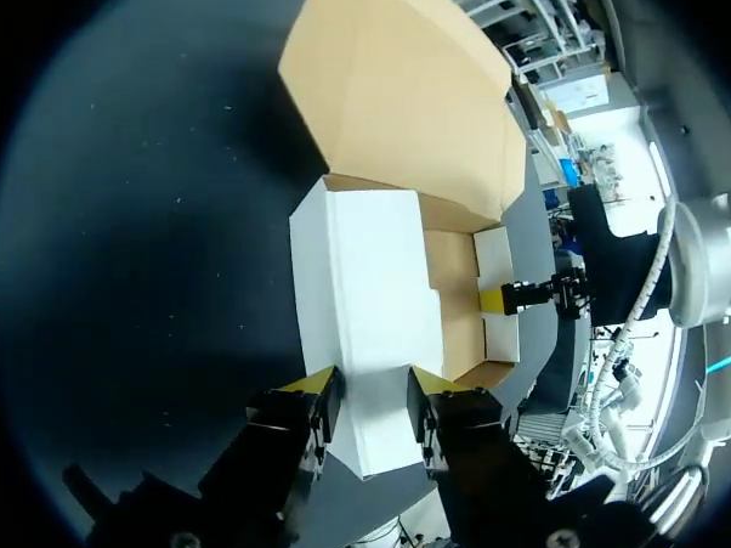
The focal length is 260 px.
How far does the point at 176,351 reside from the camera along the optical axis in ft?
0.30

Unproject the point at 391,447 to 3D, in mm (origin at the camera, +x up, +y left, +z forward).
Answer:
(-87, -12, 106)

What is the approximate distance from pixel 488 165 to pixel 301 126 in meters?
0.14

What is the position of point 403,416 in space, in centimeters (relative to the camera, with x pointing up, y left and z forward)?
(-7.0, -1.8, 11.0)

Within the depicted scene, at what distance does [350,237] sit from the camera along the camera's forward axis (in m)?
0.11

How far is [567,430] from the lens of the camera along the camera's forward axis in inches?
41.62

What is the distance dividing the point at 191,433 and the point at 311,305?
0.10 metres

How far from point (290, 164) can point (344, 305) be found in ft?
0.30

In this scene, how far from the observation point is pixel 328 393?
9.1 centimetres

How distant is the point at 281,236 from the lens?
0.434ft

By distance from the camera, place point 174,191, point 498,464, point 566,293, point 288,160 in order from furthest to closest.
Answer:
point 566,293, point 288,160, point 174,191, point 498,464

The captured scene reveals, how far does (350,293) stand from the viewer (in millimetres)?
106

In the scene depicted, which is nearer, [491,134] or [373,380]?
[373,380]

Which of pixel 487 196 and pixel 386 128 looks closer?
pixel 386 128

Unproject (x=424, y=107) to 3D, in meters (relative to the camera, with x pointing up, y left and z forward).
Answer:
(0.094, -0.032, 0.119)

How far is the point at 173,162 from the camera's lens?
3.75 inches

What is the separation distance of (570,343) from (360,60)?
1.18 m

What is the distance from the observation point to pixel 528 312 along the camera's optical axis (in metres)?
0.35

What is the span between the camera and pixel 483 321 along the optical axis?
24.3 centimetres

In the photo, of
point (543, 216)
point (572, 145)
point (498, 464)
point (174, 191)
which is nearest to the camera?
point (498, 464)

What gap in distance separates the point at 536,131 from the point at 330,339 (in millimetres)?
1377

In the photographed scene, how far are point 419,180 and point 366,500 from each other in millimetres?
230

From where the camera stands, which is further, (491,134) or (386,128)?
(491,134)
